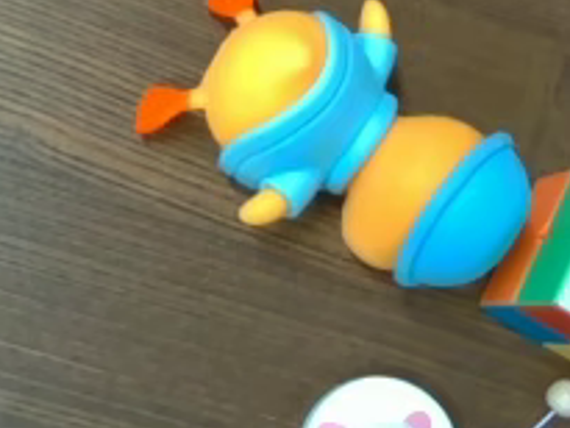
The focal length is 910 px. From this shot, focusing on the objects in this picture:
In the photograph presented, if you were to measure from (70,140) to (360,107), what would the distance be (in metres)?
0.092

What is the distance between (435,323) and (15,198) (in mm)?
141

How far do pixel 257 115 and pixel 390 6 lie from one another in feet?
0.276

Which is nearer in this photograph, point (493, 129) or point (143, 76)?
point (143, 76)

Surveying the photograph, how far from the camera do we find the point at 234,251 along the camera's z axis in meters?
0.290

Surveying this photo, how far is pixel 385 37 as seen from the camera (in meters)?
0.278

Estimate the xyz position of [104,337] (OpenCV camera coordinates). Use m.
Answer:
(-0.056, 0.038, 0.277)

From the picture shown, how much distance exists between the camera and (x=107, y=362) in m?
0.277

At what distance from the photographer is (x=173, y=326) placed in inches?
11.13

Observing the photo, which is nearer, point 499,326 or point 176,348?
point 176,348

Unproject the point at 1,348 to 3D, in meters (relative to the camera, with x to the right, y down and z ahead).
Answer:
(-0.086, 0.041, 0.270)

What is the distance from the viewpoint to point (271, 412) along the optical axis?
287 millimetres

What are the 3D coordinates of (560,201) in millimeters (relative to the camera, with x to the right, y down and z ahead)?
(83, -4, 281)

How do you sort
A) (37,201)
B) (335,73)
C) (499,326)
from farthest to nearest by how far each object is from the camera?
(499,326) → (37,201) → (335,73)

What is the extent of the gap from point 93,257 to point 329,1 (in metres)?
0.117

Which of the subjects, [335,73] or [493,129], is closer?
[335,73]

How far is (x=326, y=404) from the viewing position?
282 millimetres

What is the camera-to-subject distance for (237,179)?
275 mm

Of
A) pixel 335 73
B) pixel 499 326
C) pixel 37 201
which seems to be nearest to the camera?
pixel 335 73

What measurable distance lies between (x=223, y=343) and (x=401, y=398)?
5.8 cm

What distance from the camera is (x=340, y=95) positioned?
255 millimetres

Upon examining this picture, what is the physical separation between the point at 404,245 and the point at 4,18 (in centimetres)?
14.4

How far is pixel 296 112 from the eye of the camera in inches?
9.90
